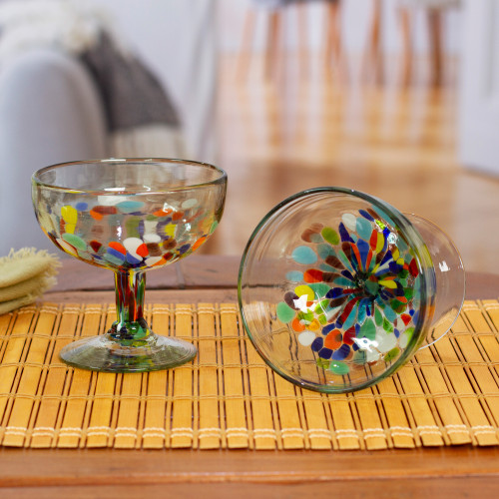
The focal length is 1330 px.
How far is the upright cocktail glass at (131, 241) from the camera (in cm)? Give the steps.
Edge pixels: (128, 158), (128, 371)
Physical span ≈ 11.2 cm
Span in pixels = 371 - 158 = 213 px
Distance from the camera = focal length × physical span / span in pixels = 1330 × 11.2 / 213 = 69.9 cm
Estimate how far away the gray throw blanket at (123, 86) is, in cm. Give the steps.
Edge pixels: (103, 30), (144, 126)
Physical span ≈ 13.2 cm
Span in pixels = √((144 - 103)² + (126 - 30)²) = 104 px
Distance from the camera = focal length × physical span / span in pixels = 1330 × 13.2 / 104 = 168.8 cm
